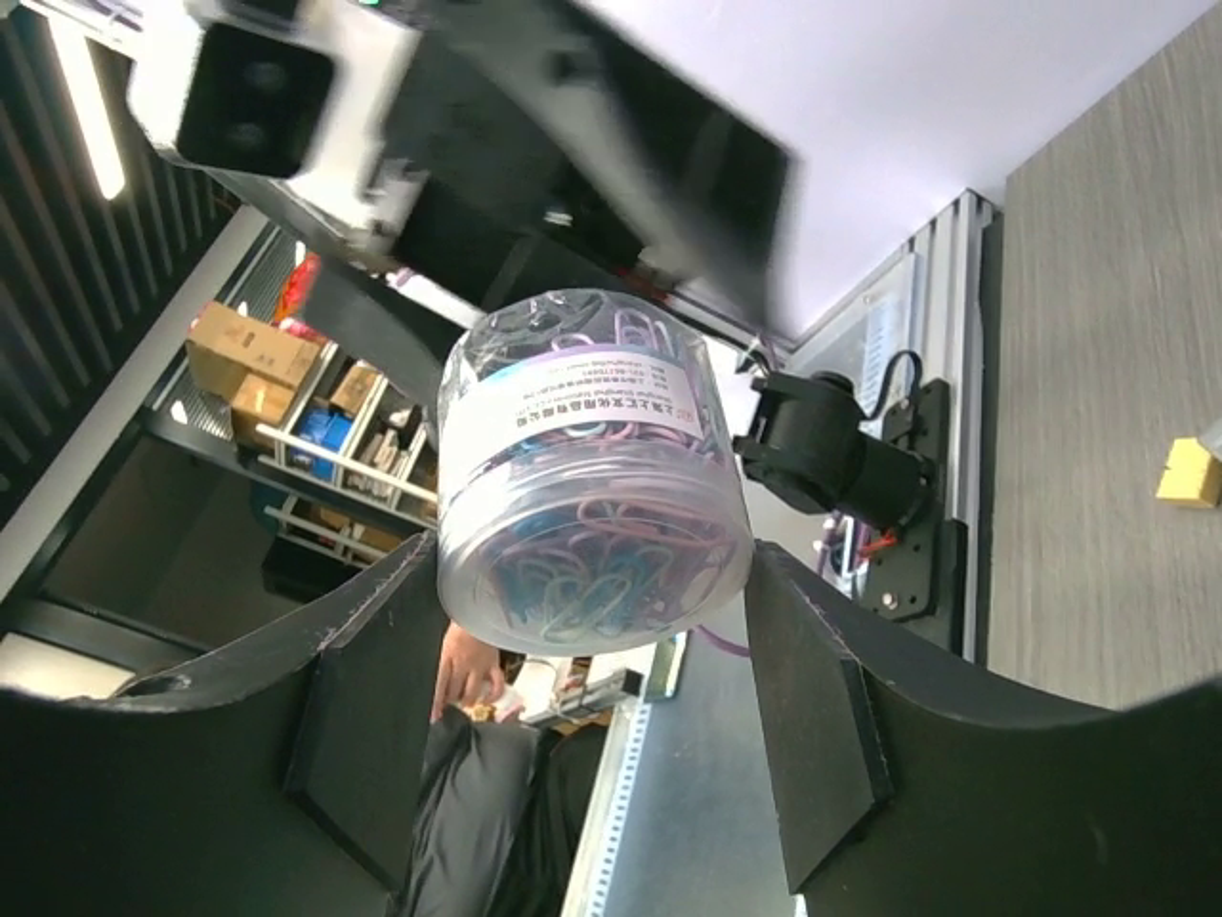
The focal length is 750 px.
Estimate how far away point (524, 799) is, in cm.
113.6
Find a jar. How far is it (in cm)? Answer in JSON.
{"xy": [581, 476], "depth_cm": 12.1}
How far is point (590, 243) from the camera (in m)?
0.231
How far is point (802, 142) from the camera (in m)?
0.687
